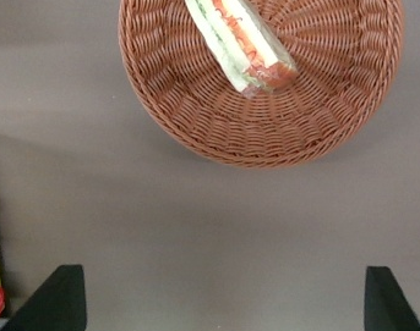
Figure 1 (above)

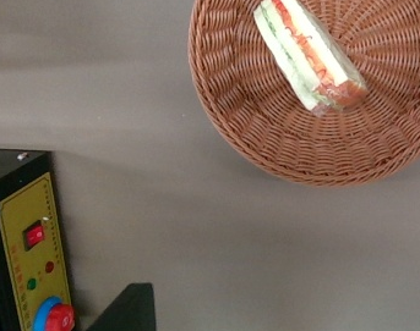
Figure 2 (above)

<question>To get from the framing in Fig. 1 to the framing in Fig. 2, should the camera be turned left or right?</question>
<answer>Left</answer>
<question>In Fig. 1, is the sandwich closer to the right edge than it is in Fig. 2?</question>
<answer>No</answer>
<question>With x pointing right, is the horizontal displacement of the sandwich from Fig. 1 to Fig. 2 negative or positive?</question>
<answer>Positive</answer>
